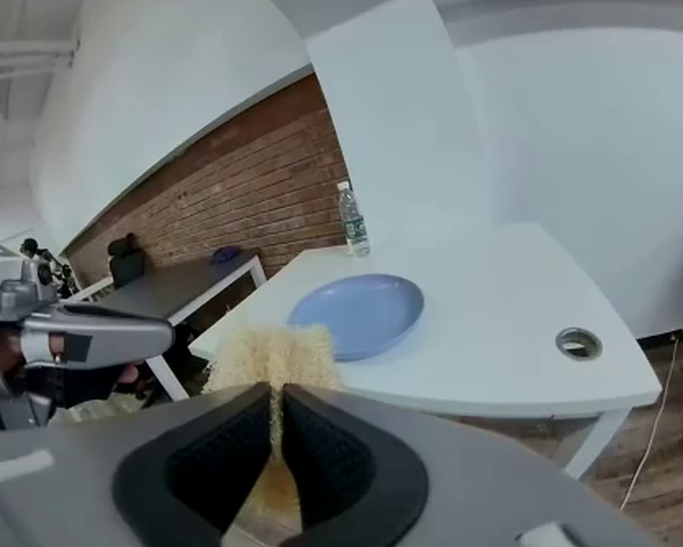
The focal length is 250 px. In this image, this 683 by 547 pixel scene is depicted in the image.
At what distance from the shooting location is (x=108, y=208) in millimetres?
1543

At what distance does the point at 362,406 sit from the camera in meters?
0.085

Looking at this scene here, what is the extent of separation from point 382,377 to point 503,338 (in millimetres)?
182

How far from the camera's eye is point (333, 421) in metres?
0.075

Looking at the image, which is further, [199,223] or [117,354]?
[199,223]

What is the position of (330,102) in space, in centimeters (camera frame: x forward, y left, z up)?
(70.3, 1.3, 54.7)

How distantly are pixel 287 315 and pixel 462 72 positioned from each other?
802mm

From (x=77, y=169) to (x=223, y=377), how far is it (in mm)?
2845

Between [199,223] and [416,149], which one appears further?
[199,223]

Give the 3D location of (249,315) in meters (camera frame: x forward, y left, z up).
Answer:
(0.577, 0.223, -0.106)

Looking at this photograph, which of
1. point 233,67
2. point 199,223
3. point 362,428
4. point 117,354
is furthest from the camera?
point 199,223

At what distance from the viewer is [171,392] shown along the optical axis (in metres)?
0.757

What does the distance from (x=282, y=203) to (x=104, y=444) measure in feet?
3.841

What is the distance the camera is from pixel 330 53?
0.626m

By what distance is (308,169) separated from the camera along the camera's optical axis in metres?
1.012

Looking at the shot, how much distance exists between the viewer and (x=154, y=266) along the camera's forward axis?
5.658 feet

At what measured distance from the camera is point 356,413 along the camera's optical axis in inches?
3.15

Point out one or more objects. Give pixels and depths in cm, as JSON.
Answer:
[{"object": "sponge", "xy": [269, 357], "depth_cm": 11.1}, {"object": "plate", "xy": [356, 311], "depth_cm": 49.3}]
